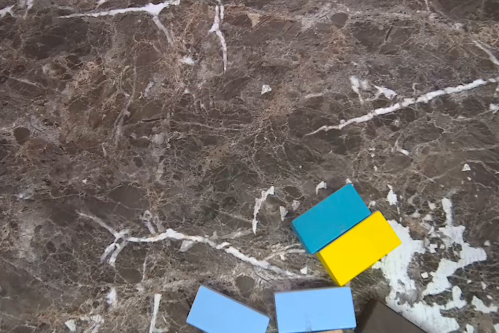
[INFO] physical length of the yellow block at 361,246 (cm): 6.2
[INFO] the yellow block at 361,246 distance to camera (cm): 26.1
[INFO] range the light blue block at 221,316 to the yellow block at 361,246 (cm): 12.5
